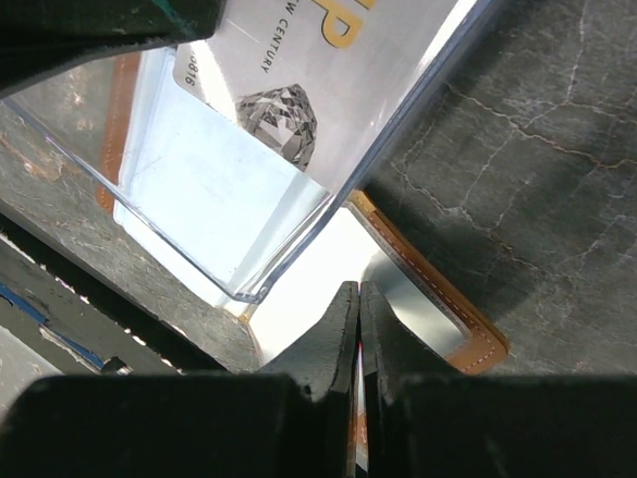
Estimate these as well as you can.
Tell me the distance between the camera and the spot at (x=367, y=304). Reply in plain English. -> The estimated depth of the spot at (x=367, y=304) from the camera is 12.0 cm.
What's the depth of the spot at (x=267, y=346) in this frame? Reply in plain English. -> The image puts the spot at (x=267, y=346) at a depth of 21.6 cm.
What is the depth value of the spot at (x=601, y=322)? Reply in plain English. -> The depth at the spot at (x=601, y=322) is 13.0 cm.
Depth of the spot at (x=94, y=315) from the viewer? Reply in plain English. -> The spot at (x=94, y=315) is at a depth of 29.9 cm.
Estimate the distance from the camera to the spot at (x=160, y=131). Reply in plain English. -> The distance from the camera to the spot at (x=160, y=131) is 17.1 cm.
If I'm looking through this camera, how far away is the spot at (x=334, y=362)? Reply in plain English. -> The estimated depth of the spot at (x=334, y=362) from the camera is 8.4 cm.
From the camera, how far is the spot at (x=89, y=250)? Reply in plain English. -> The distance between the lens and the spot at (x=89, y=250) is 25.9 cm.
